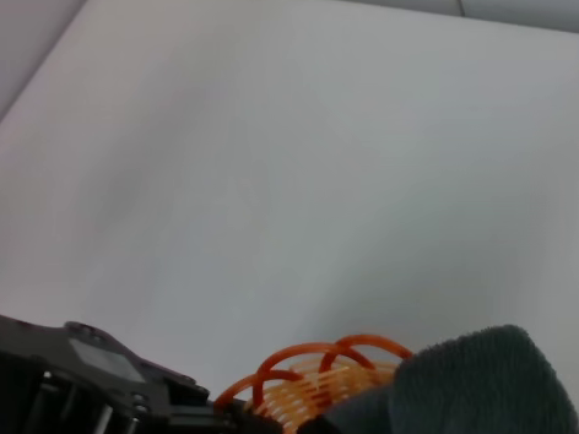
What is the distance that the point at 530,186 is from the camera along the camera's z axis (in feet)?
1.425

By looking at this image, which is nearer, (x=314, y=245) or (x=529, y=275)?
(x=529, y=275)

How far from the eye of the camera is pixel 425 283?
441 mm

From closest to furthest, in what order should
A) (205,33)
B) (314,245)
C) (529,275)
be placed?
(529,275), (314,245), (205,33)

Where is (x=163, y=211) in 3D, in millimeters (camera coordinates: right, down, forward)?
(-91, -4, 545)

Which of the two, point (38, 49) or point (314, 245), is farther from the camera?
point (38, 49)

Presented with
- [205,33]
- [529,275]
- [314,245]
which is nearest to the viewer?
[529,275]

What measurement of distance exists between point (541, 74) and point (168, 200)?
263mm

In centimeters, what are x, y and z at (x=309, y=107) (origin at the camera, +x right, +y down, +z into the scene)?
(1.4, -7.7, 53.7)

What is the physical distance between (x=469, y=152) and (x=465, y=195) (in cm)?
3.0

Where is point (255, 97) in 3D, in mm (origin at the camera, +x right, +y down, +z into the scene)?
(-25, -88, 561)

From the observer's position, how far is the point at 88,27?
656 millimetres

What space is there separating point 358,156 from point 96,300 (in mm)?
208

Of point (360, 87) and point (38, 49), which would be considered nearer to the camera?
point (360, 87)

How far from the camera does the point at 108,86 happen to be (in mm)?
620

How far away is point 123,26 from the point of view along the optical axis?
2.121 ft

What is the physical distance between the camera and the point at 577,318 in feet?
1.274

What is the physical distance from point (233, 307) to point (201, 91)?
0.186 meters

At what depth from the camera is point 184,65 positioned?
1.974ft

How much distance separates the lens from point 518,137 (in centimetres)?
45.7

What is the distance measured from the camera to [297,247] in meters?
0.486

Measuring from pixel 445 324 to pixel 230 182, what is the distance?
188 mm
